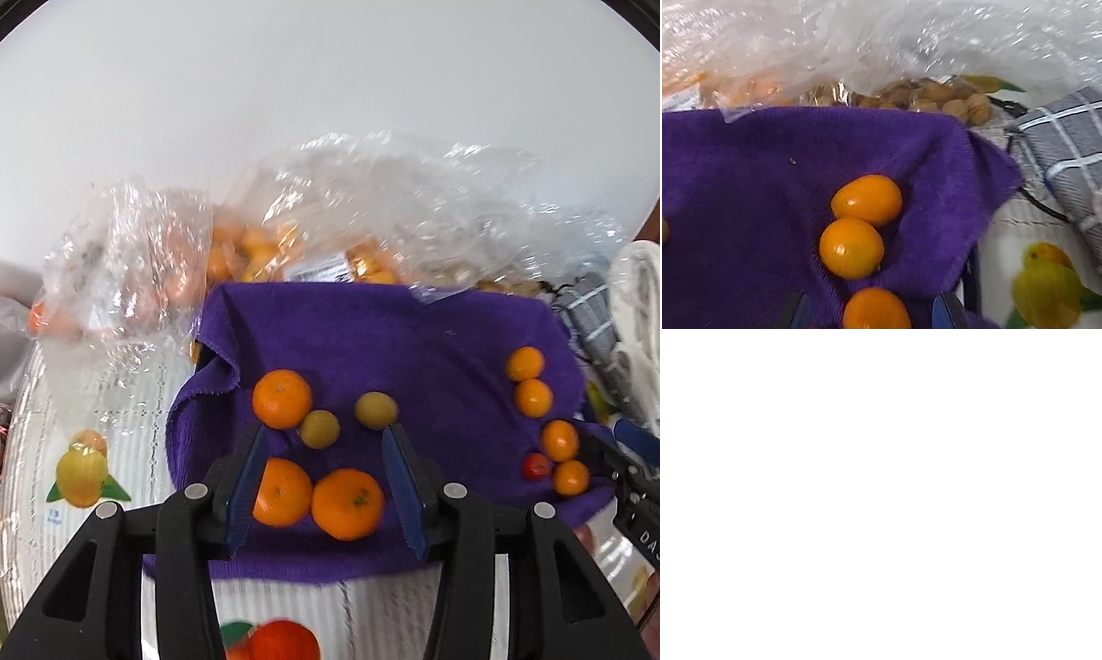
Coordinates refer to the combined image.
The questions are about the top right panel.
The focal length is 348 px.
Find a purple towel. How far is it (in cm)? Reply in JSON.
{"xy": [729, 179], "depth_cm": 24.6}
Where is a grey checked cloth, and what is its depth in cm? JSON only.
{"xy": [1079, 144], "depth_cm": 21.4}
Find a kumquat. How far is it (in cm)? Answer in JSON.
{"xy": [876, 324], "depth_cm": 15.3}
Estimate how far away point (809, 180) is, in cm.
24.0
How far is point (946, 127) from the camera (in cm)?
22.8
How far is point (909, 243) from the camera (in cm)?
20.2
